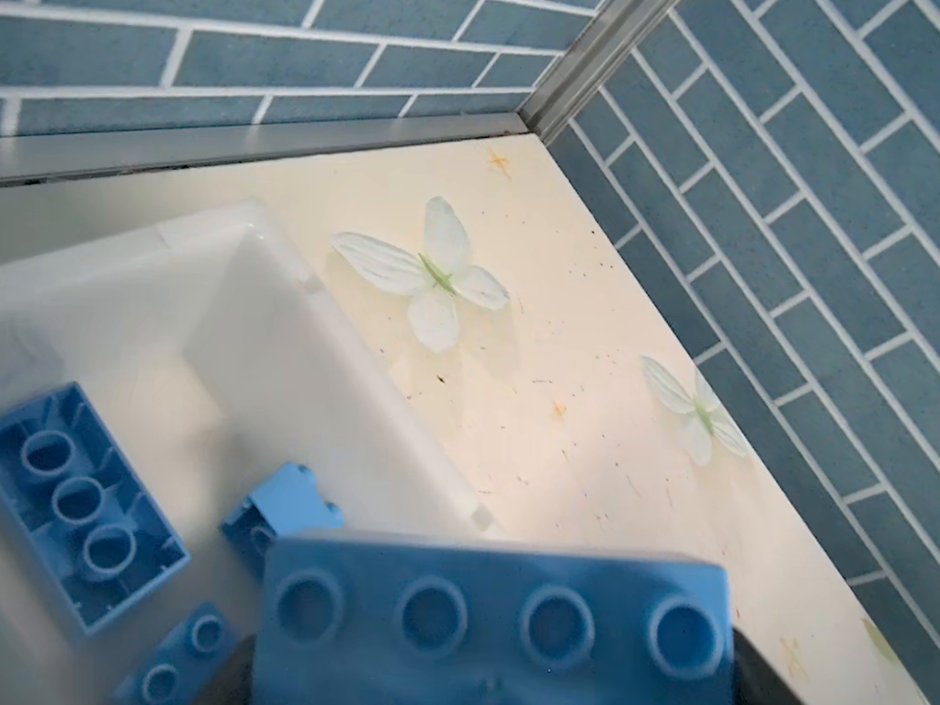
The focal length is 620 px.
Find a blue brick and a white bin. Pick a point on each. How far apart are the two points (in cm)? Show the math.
Blue brick: pixel (490, 673), depth ≈ 7.5 cm
White bin: pixel (284, 261), depth ≈ 20.1 cm
Offset across the image ≈ 8.4 cm
Depth offset = 20.1 - 7.5 = 12.6 cm
Distance = sqrt(offset across the image^2 + depth offset^2) = sqrt(8.4^2 + 12.6^2) = 15.1 cm
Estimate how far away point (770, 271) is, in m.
0.52
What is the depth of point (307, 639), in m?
0.08
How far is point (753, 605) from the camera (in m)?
0.39
